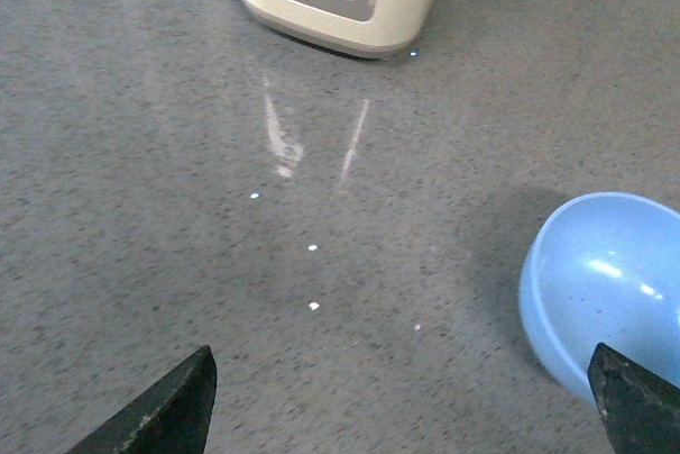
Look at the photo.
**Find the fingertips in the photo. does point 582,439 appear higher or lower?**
lower

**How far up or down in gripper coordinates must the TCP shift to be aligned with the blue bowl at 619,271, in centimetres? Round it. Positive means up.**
-8

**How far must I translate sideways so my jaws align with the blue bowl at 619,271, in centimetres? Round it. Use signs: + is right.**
17

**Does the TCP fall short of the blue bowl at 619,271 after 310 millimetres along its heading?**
nope

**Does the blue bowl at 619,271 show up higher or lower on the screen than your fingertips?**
higher

